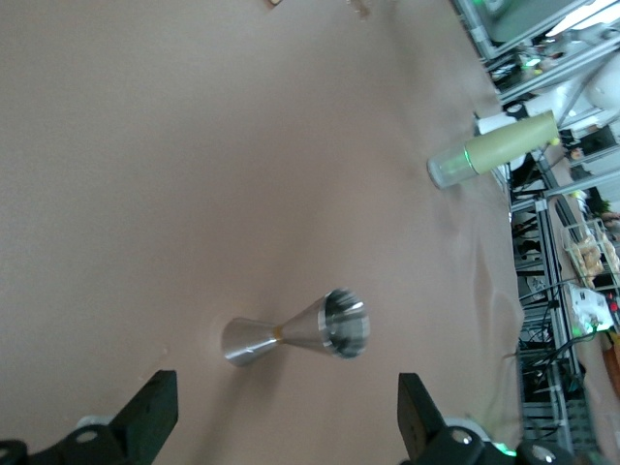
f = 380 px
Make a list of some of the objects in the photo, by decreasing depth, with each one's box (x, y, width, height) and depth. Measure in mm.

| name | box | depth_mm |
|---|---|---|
| light green bottle | [427, 110, 133, 79] | 689 |
| silver metal jigger | [222, 289, 147, 77] | 270 |

